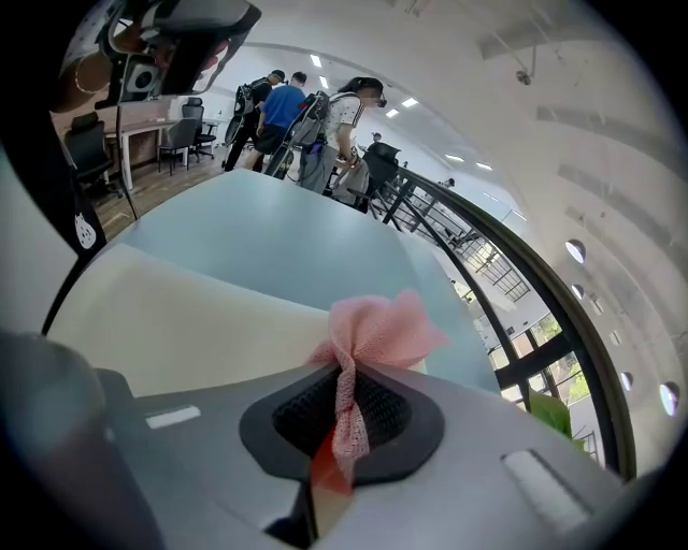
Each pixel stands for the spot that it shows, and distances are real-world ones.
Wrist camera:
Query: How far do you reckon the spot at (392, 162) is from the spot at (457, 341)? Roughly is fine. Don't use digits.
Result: One hundred seventy-five centimetres
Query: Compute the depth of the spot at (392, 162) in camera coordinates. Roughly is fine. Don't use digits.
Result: One hundred forty-one centimetres
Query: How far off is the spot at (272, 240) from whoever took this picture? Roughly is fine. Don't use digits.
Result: Twenty-seven centimetres
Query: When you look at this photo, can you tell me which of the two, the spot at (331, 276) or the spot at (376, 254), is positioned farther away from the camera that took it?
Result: The spot at (376, 254)
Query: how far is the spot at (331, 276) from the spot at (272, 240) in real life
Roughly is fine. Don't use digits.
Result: Twelve centimetres
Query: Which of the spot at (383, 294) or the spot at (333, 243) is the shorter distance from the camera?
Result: The spot at (383, 294)
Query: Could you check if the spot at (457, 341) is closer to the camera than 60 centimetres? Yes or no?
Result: Yes
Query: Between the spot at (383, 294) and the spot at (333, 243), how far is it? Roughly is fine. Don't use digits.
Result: Fifteen centimetres
